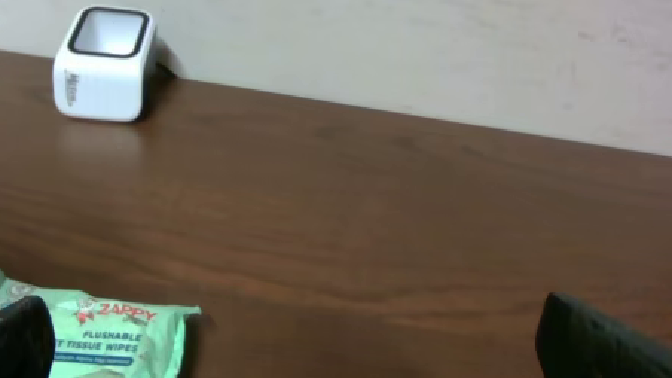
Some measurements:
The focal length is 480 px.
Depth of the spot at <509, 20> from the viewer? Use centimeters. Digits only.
55.9

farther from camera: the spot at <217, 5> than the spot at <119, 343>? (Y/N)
Y

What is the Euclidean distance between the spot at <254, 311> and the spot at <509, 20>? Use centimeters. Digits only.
44.5

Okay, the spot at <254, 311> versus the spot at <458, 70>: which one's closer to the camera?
spot at <254, 311>

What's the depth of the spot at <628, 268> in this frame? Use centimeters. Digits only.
42.3

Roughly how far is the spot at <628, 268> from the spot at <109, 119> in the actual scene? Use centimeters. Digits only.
49.4

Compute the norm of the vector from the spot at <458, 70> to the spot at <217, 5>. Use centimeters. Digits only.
29.8

